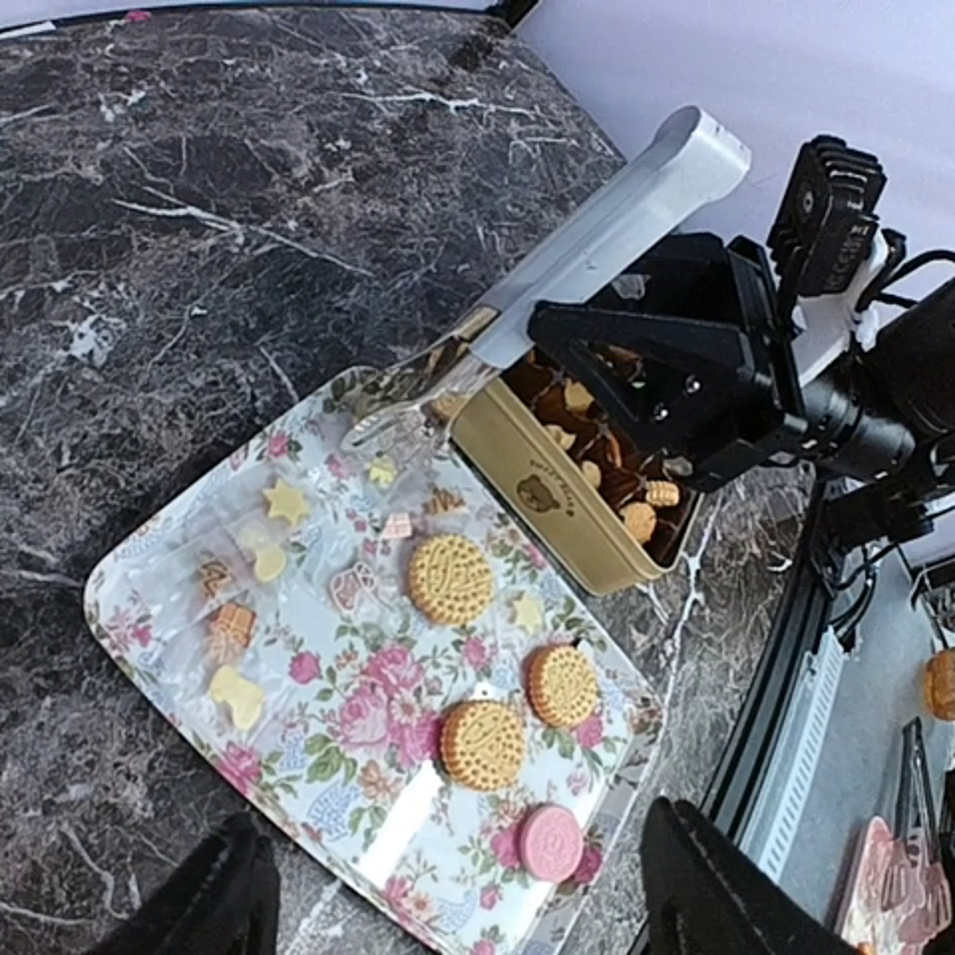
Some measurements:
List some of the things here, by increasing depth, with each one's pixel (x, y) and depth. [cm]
- floral cutting board: [297, 532]; 32.1 cm
- star-shaped cheese slice: [285, 502]; 32.4 cm
- round cracker: [482, 741]; 32.6 cm
- pink round cookie: [550, 838]; 33.1 cm
- round cracker: [450, 577]; 35.3 cm
- round cracker: [564, 685]; 37.3 cm
- star-shaped cheese slice: [528, 609]; 38.9 cm

